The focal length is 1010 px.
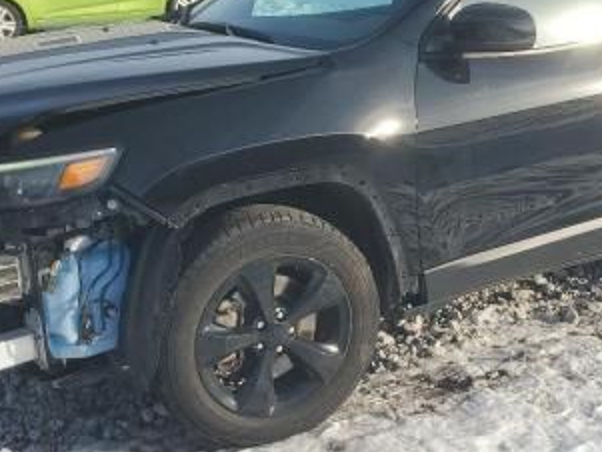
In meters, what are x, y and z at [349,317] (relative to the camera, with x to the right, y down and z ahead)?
(0.16, 0.31, 3.44)

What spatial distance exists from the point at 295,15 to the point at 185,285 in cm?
133

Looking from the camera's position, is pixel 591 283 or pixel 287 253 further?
pixel 591 283

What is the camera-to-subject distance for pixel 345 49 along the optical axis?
3.44 meters

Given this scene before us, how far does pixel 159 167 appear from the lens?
121 inches

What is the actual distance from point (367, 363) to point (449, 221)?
58 centimetres

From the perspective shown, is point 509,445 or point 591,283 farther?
point 591,283

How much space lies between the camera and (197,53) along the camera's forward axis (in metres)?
3.55

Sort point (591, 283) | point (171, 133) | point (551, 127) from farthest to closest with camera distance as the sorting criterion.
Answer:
point (591, 283) → point (551, 127) → point (171, 133)

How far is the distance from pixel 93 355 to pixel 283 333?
0.61 meters

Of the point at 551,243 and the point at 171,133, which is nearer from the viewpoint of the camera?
the point at 171,133

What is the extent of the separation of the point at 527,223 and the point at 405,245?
1.78 ft

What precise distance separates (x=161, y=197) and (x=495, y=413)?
1450mm

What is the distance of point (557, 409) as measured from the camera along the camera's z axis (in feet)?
11.9

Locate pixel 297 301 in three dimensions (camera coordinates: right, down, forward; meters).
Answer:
(-0.01, 0.25, 3.39)

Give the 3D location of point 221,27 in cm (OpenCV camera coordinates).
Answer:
(-32, -81, 411)

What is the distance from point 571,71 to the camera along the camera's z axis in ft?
12.2

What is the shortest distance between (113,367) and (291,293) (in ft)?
2.04

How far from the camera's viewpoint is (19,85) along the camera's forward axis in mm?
3232

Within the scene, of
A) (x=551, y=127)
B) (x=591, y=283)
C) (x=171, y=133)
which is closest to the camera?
(x=171, y=133)

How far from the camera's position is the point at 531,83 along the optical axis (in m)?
3.62

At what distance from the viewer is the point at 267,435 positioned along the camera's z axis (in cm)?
344

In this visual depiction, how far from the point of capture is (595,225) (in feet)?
12.9
